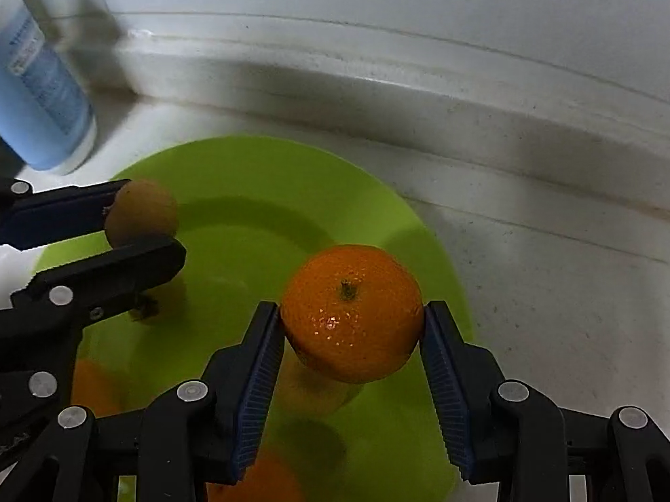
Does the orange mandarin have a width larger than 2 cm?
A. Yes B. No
A
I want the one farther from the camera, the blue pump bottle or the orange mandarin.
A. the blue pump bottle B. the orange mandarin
A
